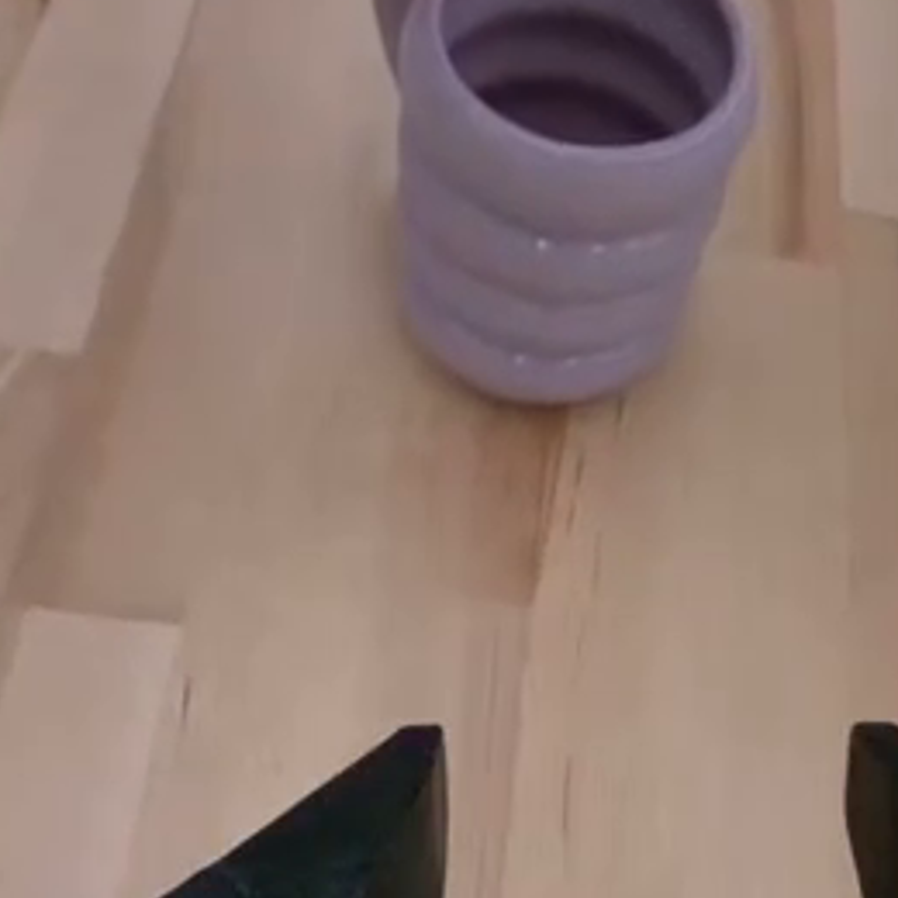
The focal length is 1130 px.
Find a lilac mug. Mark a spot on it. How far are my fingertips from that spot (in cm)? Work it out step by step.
Where the fingertips would meet: at (665, 765), depth ≈ 10.9 cm
Lilac mug: at (568, 46), depth ≈ 28.8 cm
Forward = object depth − fingertip depth = 28.8 − 10.9 = 17.9 cm
Right of the fingertips ≈ -0.7 cm
Down from the fingertips ≈ -15.5 cm
Total distance = √(forward² + right² + down²) = √(17.9² + (-0.7)² + (-15.5)²) = 23.7 cm
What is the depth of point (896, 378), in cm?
36.5
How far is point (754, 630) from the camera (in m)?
0.322
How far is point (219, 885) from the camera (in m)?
0.071
